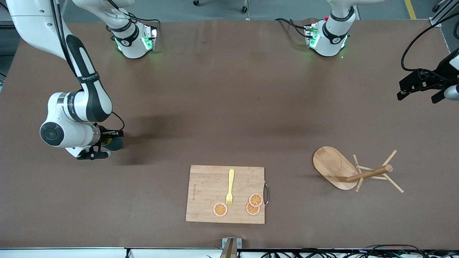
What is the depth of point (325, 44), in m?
1.232
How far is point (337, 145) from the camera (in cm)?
109.5
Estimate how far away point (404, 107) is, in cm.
116.1
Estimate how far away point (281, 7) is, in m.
2.470
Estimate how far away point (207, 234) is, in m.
0.978
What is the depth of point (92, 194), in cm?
104.1
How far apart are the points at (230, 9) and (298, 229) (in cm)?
226.2
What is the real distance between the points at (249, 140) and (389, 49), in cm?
93.5
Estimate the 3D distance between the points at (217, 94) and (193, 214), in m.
0.583
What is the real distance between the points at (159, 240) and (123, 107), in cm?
65.2
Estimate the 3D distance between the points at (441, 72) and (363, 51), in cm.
86.1
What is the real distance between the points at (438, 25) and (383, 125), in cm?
75.1
